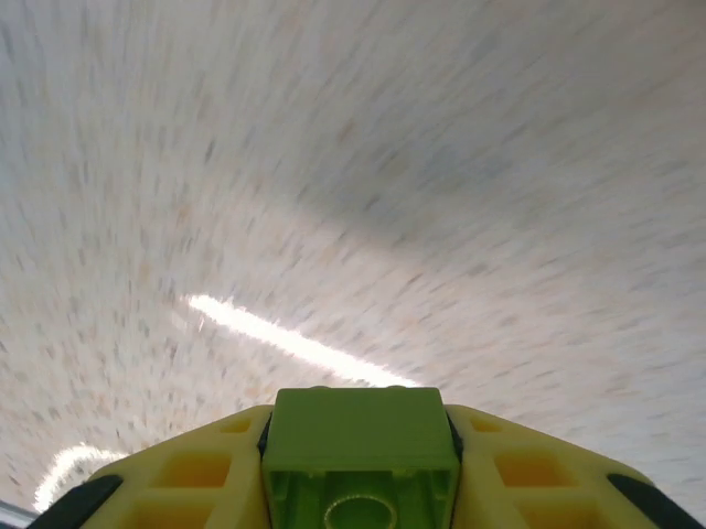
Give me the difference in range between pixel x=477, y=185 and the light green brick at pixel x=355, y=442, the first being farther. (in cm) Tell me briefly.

7.4 centimetres behind.

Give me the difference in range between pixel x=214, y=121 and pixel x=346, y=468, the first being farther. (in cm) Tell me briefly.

7.5 centimetres behind.

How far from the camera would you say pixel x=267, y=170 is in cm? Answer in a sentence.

I'd say 15.0 centimetres.

